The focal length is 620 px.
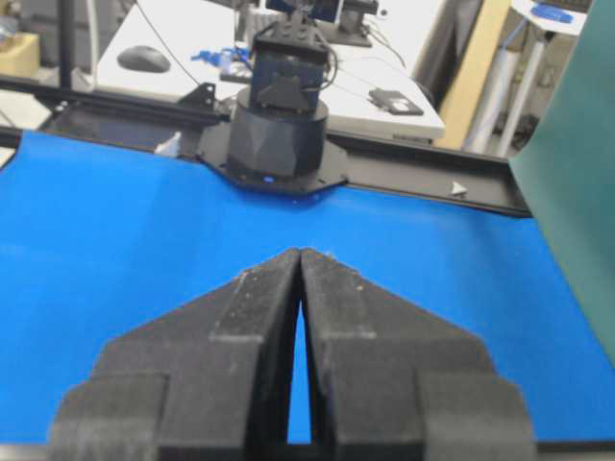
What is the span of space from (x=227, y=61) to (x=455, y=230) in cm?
61.6

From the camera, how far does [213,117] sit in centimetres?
91.5

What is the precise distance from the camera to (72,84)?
904 millimetres

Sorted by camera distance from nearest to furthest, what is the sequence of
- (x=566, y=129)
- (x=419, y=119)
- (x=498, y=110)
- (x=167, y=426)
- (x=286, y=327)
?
1. (x=167, y=426)
2. (x=286, y=327)
3. (x=566, y=129)
4. (x=419, y=119)
5. (x=498, y=110)

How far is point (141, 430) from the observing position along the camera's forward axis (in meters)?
0.08

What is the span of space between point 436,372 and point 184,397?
3.2 cm

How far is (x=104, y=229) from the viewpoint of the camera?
2.136 ft

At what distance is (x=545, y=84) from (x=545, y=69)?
0.07 metres

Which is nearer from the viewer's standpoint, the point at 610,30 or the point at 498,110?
the point at 610,30

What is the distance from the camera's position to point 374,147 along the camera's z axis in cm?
95.0

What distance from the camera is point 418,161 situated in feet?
3.10

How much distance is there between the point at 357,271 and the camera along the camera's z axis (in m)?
0.68

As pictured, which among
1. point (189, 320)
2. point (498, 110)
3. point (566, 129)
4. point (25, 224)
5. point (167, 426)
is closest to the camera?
point (167, 426)

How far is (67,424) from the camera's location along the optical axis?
0.249ft

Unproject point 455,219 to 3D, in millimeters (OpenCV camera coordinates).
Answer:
(199, -25, 819)

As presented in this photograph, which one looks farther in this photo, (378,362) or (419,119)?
(419,119)

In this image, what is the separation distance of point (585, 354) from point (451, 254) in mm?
185

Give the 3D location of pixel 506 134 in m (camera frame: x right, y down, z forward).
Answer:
(0.885, -0.450, 2.712)

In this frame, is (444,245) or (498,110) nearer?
(444,245)

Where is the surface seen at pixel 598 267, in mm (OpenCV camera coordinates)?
(329, 32, 695)

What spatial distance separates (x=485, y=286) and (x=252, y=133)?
0.33 metres

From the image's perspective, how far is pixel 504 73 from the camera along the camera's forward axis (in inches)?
113.50

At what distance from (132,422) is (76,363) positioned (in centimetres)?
45.0
